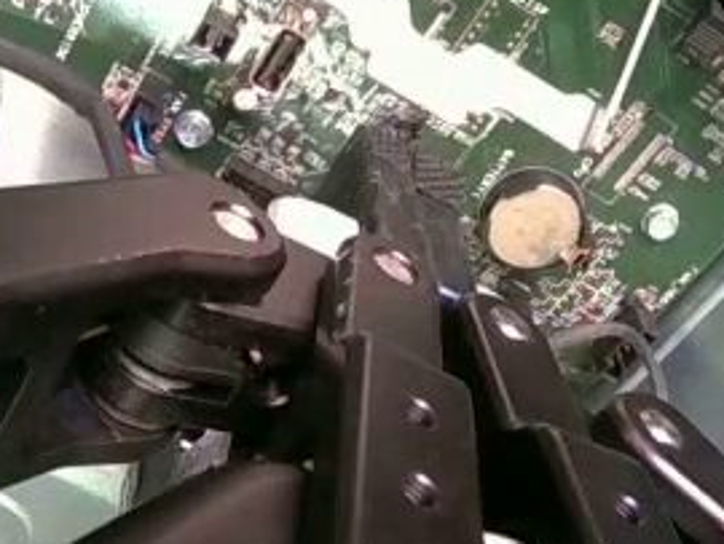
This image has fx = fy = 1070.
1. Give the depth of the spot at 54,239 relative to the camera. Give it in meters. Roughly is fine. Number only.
0.10
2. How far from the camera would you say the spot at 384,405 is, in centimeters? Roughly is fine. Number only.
10
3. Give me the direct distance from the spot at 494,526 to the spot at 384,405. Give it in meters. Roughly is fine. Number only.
0.02
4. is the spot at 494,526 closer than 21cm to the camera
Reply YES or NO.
YES
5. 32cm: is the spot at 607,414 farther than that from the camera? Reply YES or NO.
NO
